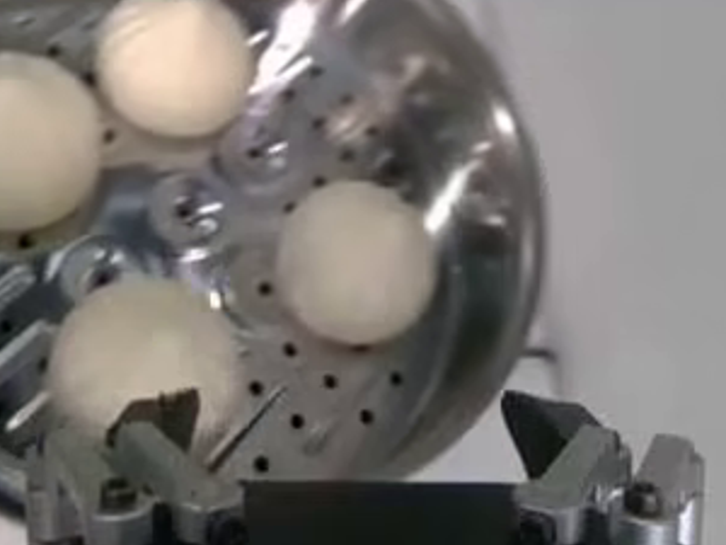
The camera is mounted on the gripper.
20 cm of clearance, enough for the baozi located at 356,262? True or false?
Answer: true
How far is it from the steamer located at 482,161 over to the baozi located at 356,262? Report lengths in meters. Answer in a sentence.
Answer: Going straight from the steamer located at 482,161 to the baozi located at 356,262 covers 0.080 m.
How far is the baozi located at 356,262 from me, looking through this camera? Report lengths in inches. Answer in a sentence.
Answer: The camera is separated from the baozi located at 356,262 by 13.9 in.
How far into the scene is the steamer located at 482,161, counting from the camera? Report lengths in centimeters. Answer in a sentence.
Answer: Looking through the camera, the steamer located at 482,161 is about 37.8 cm away.
